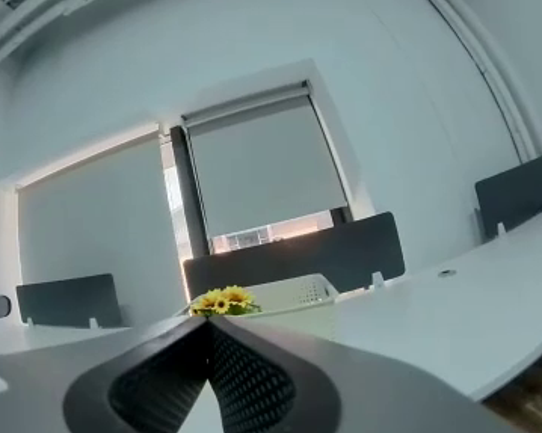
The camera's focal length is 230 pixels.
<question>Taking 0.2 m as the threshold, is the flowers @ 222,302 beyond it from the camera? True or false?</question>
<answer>True.</answer>
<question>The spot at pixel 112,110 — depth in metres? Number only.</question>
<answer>0.92</answer>
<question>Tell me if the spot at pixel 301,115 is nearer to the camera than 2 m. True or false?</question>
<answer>True.</answer>
